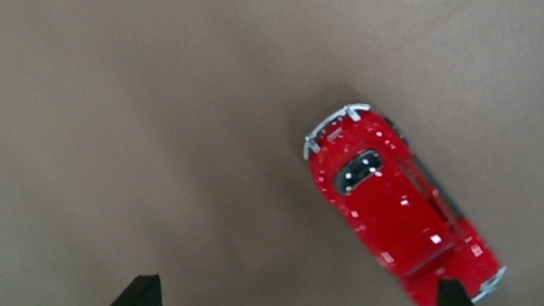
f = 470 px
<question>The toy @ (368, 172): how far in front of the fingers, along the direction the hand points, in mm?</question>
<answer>45</answer>
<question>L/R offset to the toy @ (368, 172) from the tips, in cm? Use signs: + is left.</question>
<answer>-2.6</answer>
